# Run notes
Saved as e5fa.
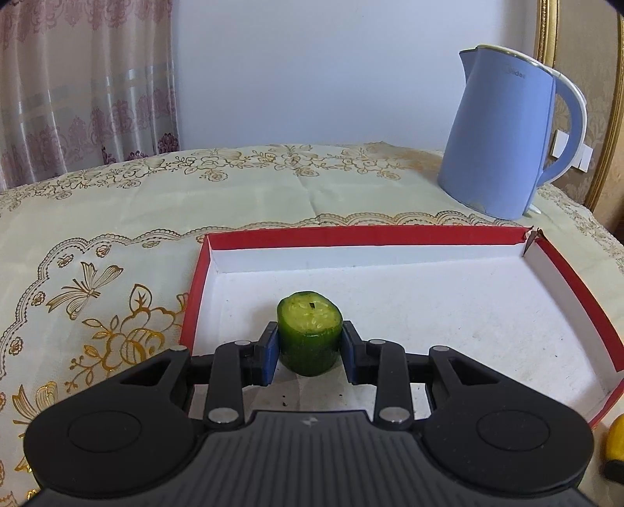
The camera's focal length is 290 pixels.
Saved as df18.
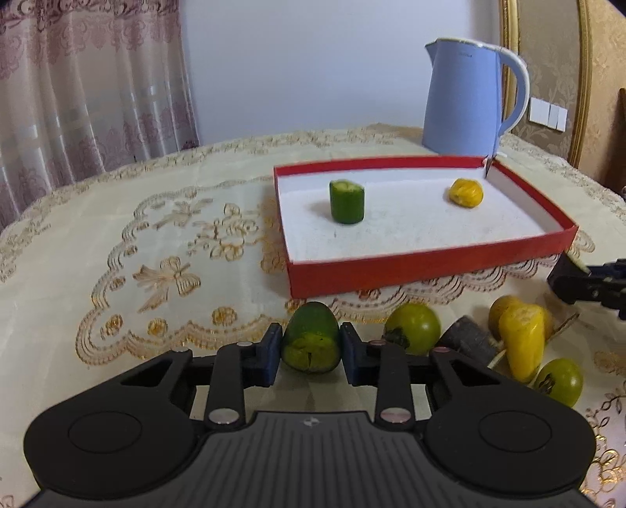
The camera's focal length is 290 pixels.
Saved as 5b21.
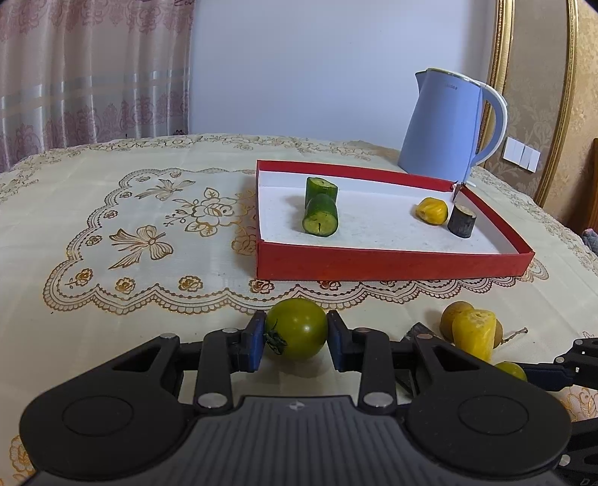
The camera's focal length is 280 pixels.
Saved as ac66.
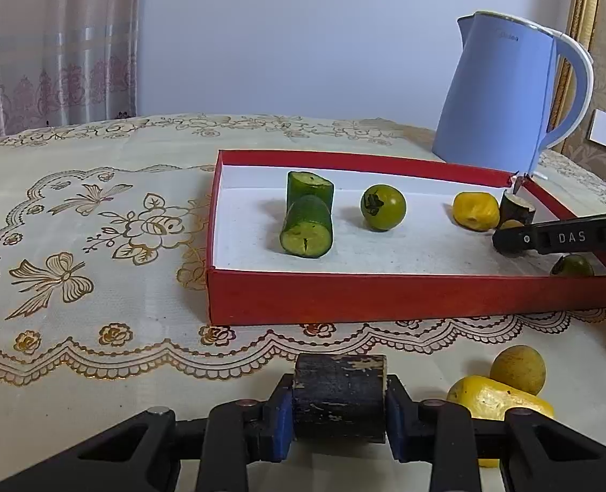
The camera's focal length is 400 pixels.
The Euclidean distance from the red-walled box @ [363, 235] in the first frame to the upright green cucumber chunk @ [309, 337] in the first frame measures 0.112 metres.
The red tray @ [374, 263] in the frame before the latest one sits 0.213 metres from the camera.
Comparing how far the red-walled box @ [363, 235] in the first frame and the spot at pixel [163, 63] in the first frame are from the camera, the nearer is the red-walled box @ [363, 235] in the first frame.
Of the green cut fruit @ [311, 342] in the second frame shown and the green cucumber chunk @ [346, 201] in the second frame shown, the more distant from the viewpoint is the green cucumber chunk.
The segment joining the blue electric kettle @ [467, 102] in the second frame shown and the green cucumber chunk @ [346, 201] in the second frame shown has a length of 0.351 metres.
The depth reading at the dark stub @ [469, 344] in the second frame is 0.136 metres.
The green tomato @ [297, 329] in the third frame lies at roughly 0.126 metres from the camera.
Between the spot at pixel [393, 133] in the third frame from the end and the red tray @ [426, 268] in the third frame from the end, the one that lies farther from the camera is the spot at pixel [393, 133] in the third frame from the end.
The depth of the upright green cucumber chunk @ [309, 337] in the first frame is 0.127 metres.
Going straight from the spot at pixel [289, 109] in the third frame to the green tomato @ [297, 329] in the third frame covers 1.153 metres.
